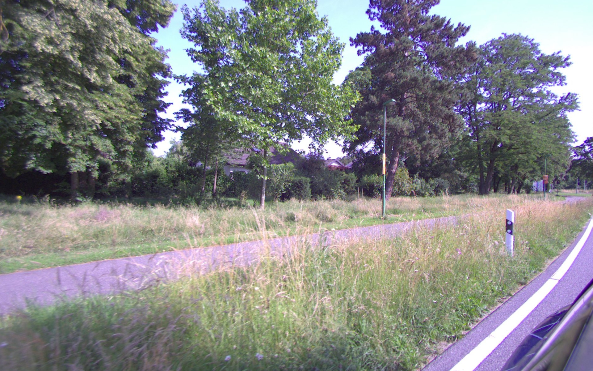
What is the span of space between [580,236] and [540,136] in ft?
91.0

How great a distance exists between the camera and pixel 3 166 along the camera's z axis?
16035 millimetres

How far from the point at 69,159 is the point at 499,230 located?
49.8 feet

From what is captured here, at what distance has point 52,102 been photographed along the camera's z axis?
28.3 feet

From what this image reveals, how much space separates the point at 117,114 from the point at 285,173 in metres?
11.1

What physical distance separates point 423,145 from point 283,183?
32.1 feet

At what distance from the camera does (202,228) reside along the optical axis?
8.92m

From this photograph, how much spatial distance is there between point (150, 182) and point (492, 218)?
908 inches

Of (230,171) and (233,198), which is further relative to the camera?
(230,171)

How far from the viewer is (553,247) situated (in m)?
6.75

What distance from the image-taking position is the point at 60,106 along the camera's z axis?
914 cm

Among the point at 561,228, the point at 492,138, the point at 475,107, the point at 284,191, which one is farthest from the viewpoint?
the point at 475,107

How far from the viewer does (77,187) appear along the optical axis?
1572cm

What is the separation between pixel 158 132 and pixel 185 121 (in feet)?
7.89

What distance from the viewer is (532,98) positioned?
118 feet

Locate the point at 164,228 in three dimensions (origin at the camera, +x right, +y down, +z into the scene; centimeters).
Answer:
(-355, 124, 849)

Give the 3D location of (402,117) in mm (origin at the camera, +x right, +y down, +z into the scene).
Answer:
(6741, -3821, 18824)

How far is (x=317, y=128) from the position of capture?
14.8 metres

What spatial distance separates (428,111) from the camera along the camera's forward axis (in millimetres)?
21913

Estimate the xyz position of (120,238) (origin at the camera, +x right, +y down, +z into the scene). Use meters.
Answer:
(-4.30, 1.36, 7.67)

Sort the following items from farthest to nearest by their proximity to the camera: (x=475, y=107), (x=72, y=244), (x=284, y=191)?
(x=475, y=107), (x=284, y=191), (x=72, y=244)

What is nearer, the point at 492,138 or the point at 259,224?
the point at 259,224

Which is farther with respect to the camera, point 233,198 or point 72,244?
point 233,198
